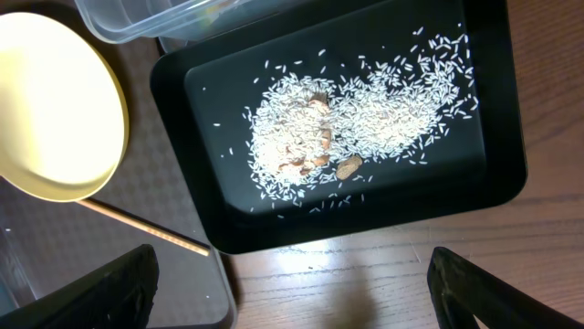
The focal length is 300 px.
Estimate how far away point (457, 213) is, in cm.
23.7
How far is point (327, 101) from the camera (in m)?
0.264
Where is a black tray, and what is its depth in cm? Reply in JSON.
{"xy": [471, 178], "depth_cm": 26.3}
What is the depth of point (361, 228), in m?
0.260
